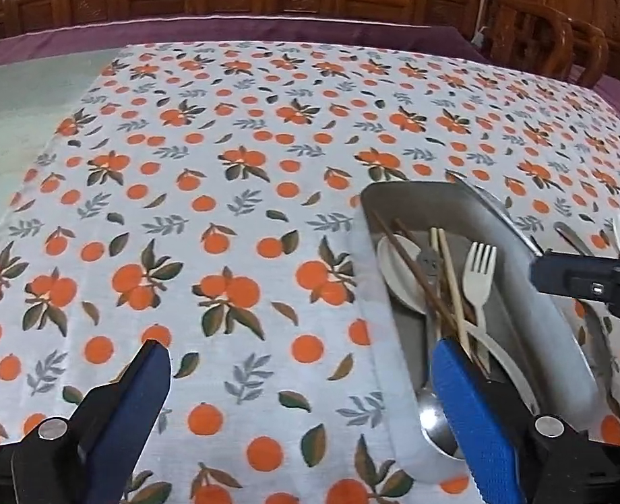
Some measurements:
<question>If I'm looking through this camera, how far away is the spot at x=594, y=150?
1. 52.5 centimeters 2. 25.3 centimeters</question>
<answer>1</answer>
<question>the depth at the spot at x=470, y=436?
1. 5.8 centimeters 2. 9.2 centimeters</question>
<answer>2</answer>
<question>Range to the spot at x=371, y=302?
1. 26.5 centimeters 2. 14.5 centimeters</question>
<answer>1</answer>
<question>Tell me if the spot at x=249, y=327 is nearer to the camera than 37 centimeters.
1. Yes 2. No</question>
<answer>1</answer>
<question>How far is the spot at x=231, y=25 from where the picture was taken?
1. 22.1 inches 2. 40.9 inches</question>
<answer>2</answer>
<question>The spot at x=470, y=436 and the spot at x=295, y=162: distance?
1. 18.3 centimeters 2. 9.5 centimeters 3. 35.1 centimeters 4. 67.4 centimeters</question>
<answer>3</answer>
